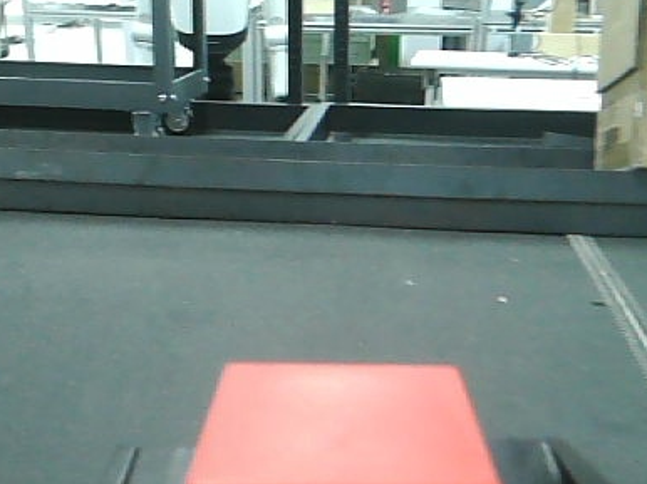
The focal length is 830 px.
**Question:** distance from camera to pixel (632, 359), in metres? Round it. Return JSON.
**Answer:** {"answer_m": 0.68}

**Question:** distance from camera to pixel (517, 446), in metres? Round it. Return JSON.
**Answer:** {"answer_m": 0.11}

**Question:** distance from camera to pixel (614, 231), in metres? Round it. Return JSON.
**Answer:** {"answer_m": 0.97}

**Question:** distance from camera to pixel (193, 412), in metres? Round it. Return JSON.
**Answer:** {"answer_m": 0.60}

